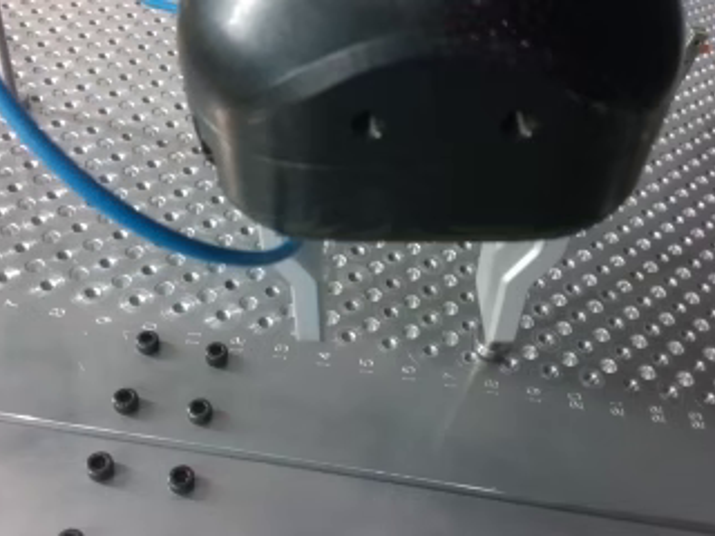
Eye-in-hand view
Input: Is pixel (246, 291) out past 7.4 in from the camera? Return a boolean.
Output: true
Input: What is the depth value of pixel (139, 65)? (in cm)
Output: 45.4 cm or so.
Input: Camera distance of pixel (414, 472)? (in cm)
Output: About 28.0 cm.
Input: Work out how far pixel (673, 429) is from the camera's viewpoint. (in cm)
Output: It's 31.9 cm away.
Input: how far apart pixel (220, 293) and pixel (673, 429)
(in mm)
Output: The distance is about 224 mm.
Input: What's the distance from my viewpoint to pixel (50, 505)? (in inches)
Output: That's 9.6 in.
